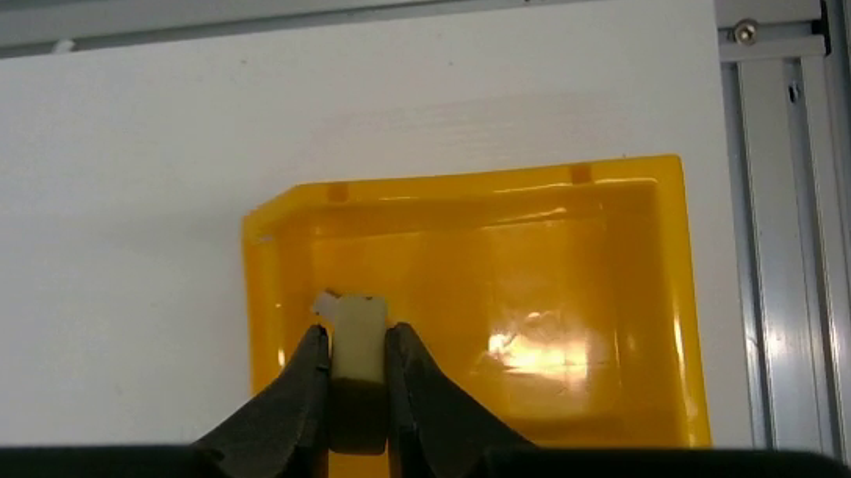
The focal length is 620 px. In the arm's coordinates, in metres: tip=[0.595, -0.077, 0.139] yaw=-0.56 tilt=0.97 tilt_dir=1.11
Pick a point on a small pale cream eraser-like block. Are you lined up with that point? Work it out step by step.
Small pale cream eraser-like block: pixel (357, 317)
Spot straight below the gripper: (359, 337)
Offset right in the picture ≈ 0.000 m
Offset up in the picture ≈ 0.005 m
Picture right, in the arm's axes = (cos(yaw), sin(yaw)) = (cos(-0.56), sin(-0.56)) = (0.847, -0.531)
Picture up, in the arm's axes = (-sin(yaw), cos(yaw)) = (0.531, 0.847)
Move = offset right × picture right + offset up × picture up = 0.000 × (0.847, -0.531) + 0.005 × (0.531, 0.847) = (0.003, 0.004) m
New position = tip + move = (0.595, -0.077) + (0.003, 0.004) = (0.598, -0.073) m
Distance to move = √(0.003² + 0.004²) = 0.005 m
Lined up (within 0.02 m)? 0.005 < 0.02, so yes
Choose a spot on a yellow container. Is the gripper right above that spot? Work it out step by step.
Yellow container: pixel (474, 181)
Spot straight below the gripper: (359, 337)
Offset right in the picture ≈ 0.030 m
Offset up in the picture ≈ 0.054 m
Picture right, in the arm's axes = (cos(yaw), sin(yaw)) = (cos(-0.56), sin(-0.56)) = (0.847, -0.531)
Picture up, in the arm's axes = (-sin(yaw), cos(yaw)) = (0.531, 0.847)
Move = offset right × picture right + offset up × picture up = 0.030 × (0.847, -0.531) + 0.054 × (0.531, 0.847) = (0.054, 0.030) m
New position = tip + move = (0.595, -0.077) + (0.054, 0.030) = (0.649, -0.047) m
Distance to move = √(0.054² + 0.030²) = 0.062 m
Lined up (within 0.02 m)? 0.062 ≥ 0.02, so no
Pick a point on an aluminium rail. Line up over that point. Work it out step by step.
Aluminium rail: pixel (782, 258)
Spot straight below the gripper: (359, 337)
Offset right in the picture ≈ 0.177 m
Offset up in the picture ≈ 0.032 m
Picture right, in the arm's axes = (cos(yaw), sin(yaw)) = (cos(-0.56), sin(-0.56)) = (0.847, -0.531)
Picture up, in the arm's axes = (-sin(yaw), cos(yaw)) = (0.531, 0.847)
Move = offset right × picture right + offset up × picture up = 0.177 × (0.847, -0.531) + 0.032 × (0.531, 0.847) = (0.167, -0.067) m
New position = tip + move = (0.595, -0.077) + (0.167, -0.067) = (0.762, -0.144) m
Distance to move = √(0.167² + (-0.067)²) = 0.180 m
Lined up already (within 0.02 m)? 0.180 ≥ 0.02, so no
